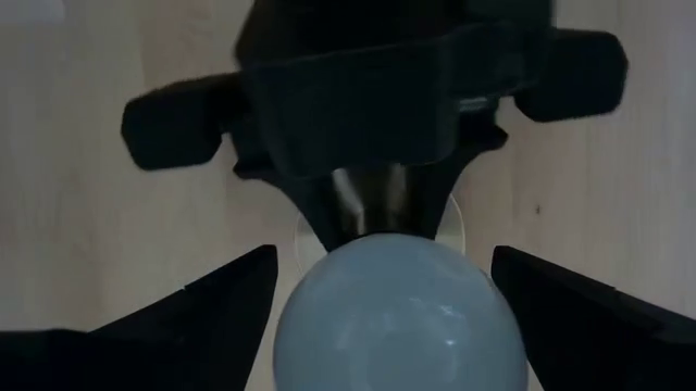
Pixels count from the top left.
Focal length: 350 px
Compute the depth difference, point 663,260 minus point 196,151. (in inches) Round it. Just about 3 in.
is point 458,97 more distant from the lens than point 654,205 nope
From the camera's point of view, is point 488,356 more than 4.1 in away? nope
From where the camera is, is point 160,305 the more distant one compared to point 203,223? nope
Measure point 458,97 to point 160,305, straight line. (in inches) Round it. Around 3 in, point to point.
What's the 3D distance point 663,260 to point 196,151? (in inches) Round it. Approximately 11 in.
